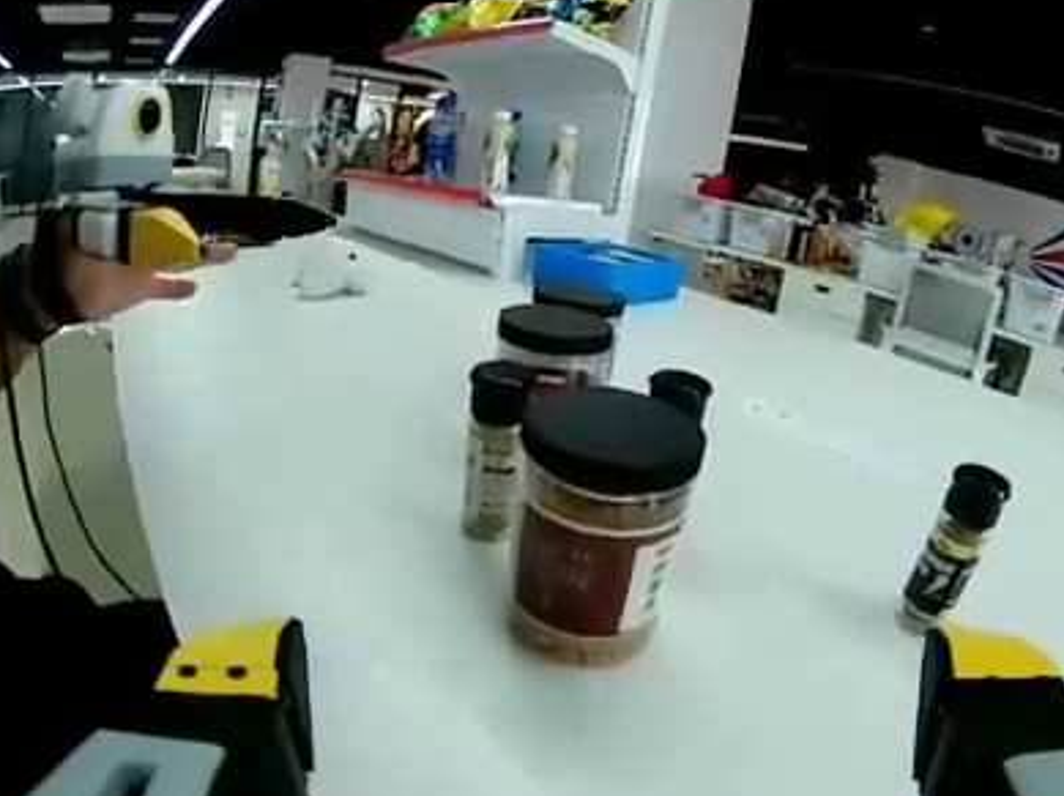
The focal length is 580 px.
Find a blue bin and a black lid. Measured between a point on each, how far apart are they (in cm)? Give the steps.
Blue bin: at (646, 277), depth ≈ 111.6 cm
Black lid: at (608, 441), depth ≈ 24.2 cm
Gap in the image plane ≈ 19.7 cm
Depth gap = 111.6 - 24.2 = 87.4 cm
Straight-line distance = √(gap in the image plane² + depth gap²) = √(19.7² + 87.4²) = 89.6 cm
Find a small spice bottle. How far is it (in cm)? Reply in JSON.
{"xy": [499, 381], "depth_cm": 32.6}
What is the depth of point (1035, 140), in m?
4.974
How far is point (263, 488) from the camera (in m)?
0.340
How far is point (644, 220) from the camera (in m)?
3.177
